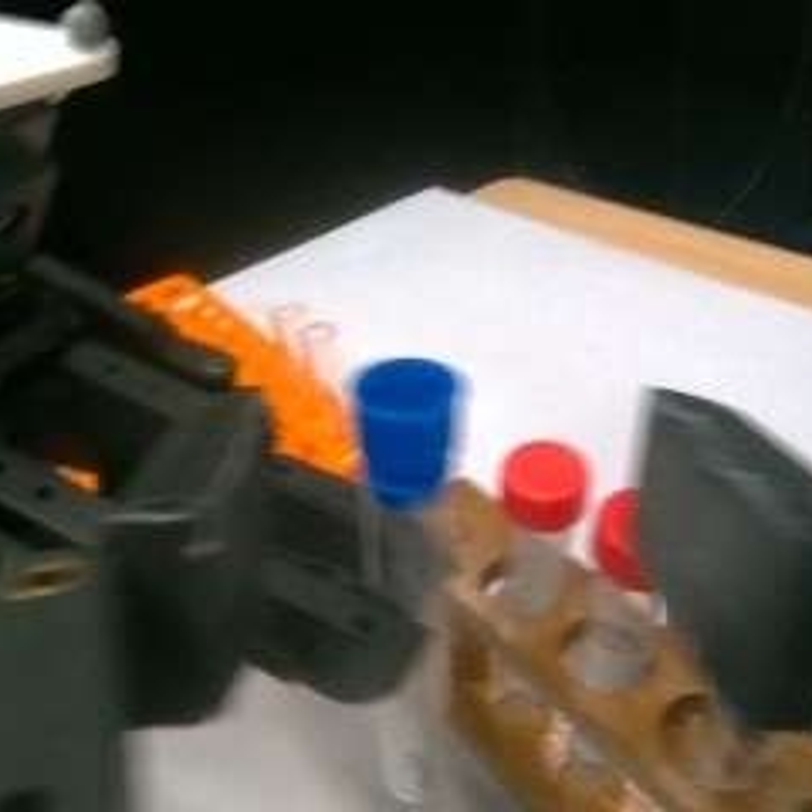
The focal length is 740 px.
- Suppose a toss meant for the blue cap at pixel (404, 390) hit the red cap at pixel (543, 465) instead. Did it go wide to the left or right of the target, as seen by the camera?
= right
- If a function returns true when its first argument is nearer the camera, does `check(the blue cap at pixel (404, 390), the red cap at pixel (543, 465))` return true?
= yes
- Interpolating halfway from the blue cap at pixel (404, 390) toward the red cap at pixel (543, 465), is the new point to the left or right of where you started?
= right
